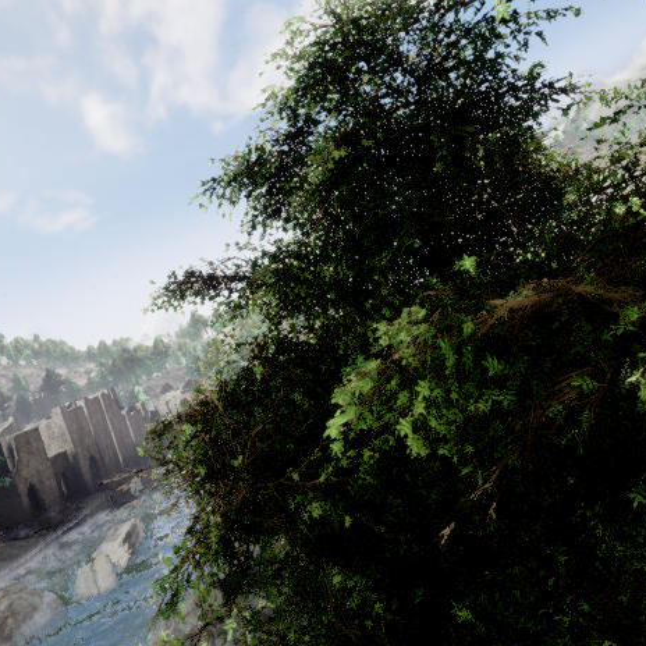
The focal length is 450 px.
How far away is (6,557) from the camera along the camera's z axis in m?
38.9

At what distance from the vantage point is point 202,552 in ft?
12.8

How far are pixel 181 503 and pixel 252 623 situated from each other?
1805 inches

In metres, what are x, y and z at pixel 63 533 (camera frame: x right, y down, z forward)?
(-27.94, 22.61, 43.87)

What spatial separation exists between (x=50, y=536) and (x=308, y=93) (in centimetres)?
5341

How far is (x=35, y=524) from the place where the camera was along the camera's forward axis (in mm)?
45688

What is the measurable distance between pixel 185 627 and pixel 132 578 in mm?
18529

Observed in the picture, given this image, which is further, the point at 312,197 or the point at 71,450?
the point at 71,450

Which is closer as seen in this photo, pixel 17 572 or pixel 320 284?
pixel 320 284

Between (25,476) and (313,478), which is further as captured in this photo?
(25,476)

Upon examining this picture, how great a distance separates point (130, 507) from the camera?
49.7 m

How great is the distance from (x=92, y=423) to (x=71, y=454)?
232 inches

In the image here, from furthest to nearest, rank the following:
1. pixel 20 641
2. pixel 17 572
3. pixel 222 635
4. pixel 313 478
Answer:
pixel 17 572 → pixel 20 641 → pixel 222 635 → pixel 313 478

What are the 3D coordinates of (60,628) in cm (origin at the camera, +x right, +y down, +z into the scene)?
(-1697, 1971, 2606)

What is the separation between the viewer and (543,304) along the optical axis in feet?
8.42

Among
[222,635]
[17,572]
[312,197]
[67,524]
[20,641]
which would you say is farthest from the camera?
[67,524]

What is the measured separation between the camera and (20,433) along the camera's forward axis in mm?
48499

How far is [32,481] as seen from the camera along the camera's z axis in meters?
48.1

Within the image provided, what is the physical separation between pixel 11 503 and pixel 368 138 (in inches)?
2314

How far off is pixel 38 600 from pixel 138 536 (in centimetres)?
1082

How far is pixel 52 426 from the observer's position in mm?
56701

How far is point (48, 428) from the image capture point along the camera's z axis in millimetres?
56799

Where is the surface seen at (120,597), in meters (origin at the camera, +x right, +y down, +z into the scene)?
(-13.67, 18.47, 27.70)
